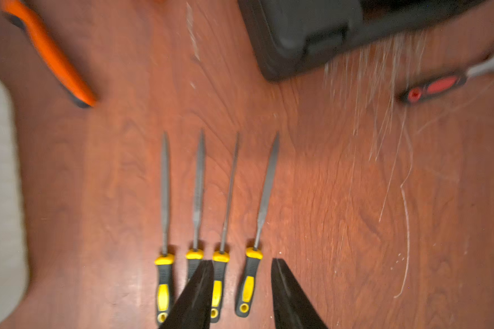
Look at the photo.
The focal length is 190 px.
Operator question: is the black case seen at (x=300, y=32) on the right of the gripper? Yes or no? Yes
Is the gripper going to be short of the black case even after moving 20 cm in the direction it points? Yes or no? No
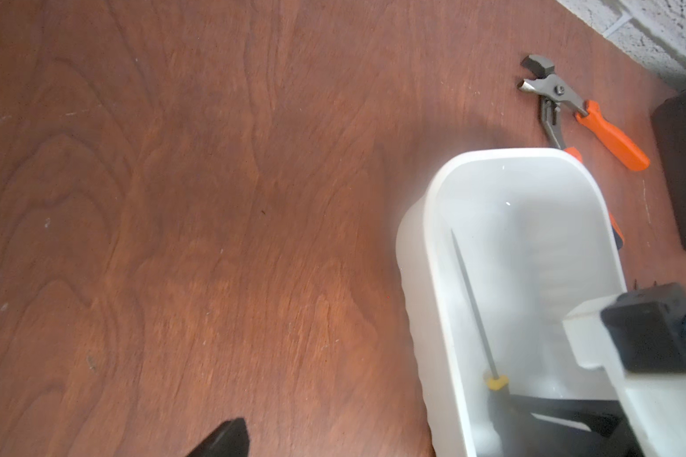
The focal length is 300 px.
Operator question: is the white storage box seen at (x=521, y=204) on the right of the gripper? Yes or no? Yes
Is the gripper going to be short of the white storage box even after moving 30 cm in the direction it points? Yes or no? No
